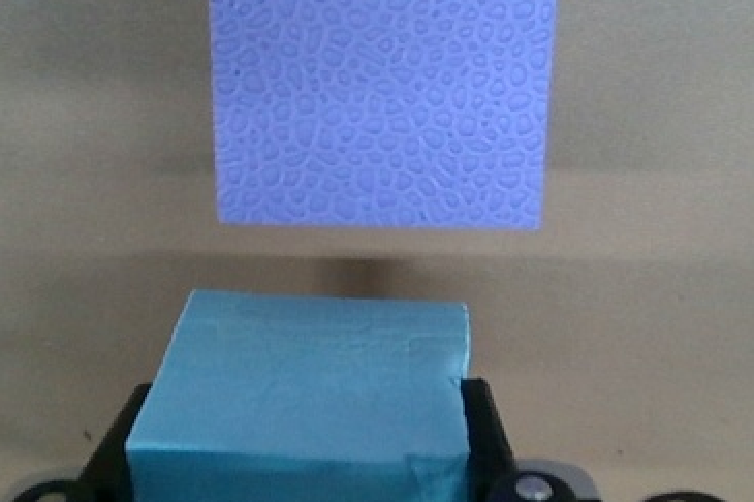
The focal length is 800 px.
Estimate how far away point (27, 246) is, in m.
0.22
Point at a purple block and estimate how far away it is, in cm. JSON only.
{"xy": [383, 63], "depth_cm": 13.9}
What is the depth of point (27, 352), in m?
0.23
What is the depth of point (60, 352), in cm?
22.5
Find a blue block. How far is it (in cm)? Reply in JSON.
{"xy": [308, 434], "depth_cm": 13.7}
